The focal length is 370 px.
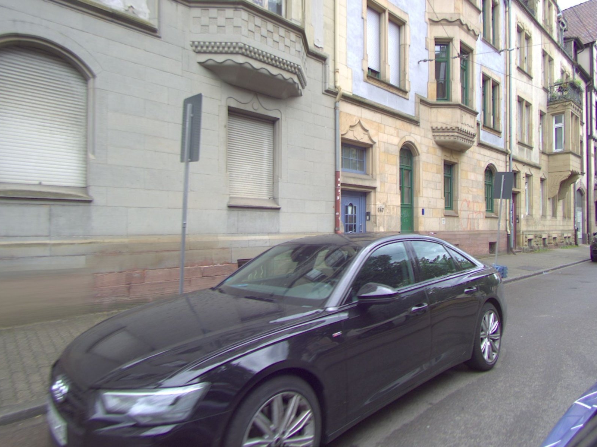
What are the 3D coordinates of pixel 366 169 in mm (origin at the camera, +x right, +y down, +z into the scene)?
(1968, -1496, 10749)

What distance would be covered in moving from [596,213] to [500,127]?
17.6 metres

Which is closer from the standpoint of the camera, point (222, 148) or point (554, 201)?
point (222, 148)

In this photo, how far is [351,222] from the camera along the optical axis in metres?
10.3

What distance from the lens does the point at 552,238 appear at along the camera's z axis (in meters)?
21.5

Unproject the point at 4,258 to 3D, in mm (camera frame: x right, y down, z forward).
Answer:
(-3978, 461, 4916)

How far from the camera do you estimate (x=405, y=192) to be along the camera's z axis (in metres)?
12.6

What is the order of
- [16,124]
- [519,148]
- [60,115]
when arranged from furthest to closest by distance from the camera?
1. [519,148]
2. [60,115]
3. [16,124]

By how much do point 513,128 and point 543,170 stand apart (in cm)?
465

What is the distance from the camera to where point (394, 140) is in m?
11.2

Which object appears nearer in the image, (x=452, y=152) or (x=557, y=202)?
(x=452, y=152)

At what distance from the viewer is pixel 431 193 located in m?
12.7

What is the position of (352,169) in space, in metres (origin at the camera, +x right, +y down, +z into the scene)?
(1.50, -1.45, 10.36)

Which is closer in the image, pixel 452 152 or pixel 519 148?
pixel 452 152

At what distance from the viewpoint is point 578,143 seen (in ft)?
72.3

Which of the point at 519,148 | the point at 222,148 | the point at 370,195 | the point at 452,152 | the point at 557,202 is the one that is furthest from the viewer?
the point at 557,202

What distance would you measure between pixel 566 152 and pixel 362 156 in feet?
55.0

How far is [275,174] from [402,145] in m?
5.48

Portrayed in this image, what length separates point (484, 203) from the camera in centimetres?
1556

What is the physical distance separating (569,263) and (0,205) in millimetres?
17358

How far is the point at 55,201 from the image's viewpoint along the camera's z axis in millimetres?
5345

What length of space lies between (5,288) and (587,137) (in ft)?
113

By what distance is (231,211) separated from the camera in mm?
7404
